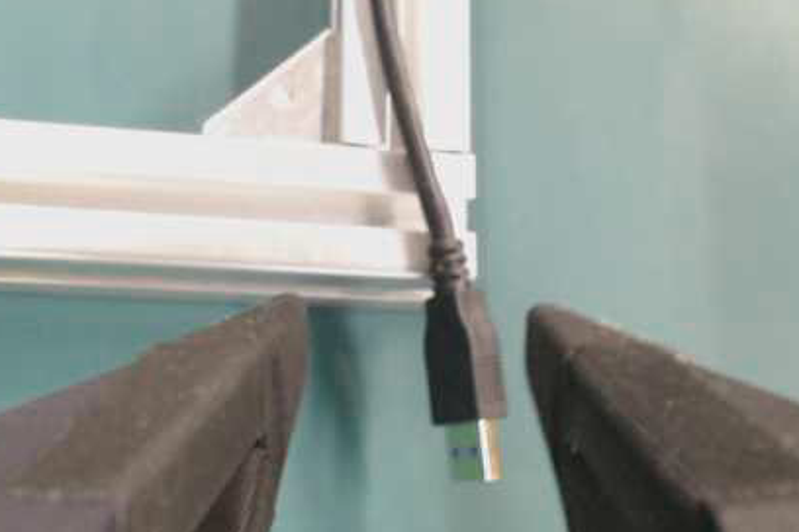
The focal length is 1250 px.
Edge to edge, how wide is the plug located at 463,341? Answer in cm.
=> 1.6 cm
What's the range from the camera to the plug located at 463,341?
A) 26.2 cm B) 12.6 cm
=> A) 26.2 cm
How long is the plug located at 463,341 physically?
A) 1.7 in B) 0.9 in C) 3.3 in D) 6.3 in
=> A) 1.7 in
